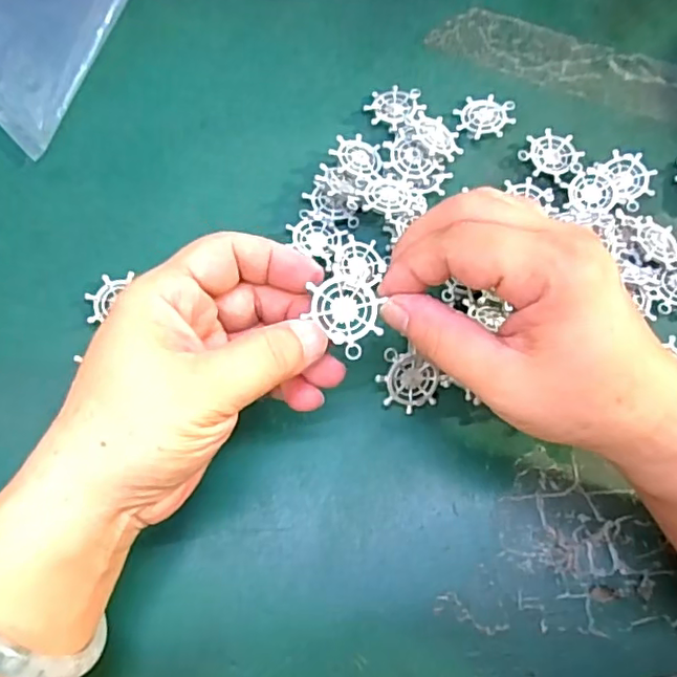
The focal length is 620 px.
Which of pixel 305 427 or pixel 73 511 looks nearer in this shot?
pixel 73 511

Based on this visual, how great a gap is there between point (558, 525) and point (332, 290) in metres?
0.148

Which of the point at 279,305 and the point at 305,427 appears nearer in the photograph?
the point at 279,305

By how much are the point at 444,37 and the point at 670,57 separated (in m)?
0.136

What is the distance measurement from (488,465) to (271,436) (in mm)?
102

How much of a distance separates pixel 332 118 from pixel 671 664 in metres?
0.313

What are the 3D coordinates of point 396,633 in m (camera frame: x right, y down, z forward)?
(0.024, 0.124, 0.259)

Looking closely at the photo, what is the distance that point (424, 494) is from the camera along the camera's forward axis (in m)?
0.281

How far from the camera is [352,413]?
29.1cm

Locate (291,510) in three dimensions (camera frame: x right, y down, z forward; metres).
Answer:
(-0.021, 0.077, 0.277)

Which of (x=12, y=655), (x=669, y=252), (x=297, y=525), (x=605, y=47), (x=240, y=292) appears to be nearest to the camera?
(x=12, y=655)

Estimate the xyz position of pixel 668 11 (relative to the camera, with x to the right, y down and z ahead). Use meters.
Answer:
(0.206, -0.205, 0.385)

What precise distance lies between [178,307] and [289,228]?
114 millimetres

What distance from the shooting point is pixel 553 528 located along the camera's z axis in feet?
0.905

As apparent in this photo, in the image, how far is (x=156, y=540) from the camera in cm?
26.5

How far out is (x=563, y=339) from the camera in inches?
7.85

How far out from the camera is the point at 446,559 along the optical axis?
27.0 centimetres

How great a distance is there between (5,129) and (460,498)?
1.013 feet

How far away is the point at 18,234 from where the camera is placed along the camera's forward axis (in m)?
0.323

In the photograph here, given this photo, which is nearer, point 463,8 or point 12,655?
point 12,655

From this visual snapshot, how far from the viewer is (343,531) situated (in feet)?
0.895

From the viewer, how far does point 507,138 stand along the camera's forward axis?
346 millimetres

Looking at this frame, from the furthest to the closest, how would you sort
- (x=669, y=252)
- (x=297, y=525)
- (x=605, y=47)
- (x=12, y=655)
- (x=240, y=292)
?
(x=605, y=47), (x=669, y=252), (x=297, y=525), (x=240, y=292), (x=12, y=655)
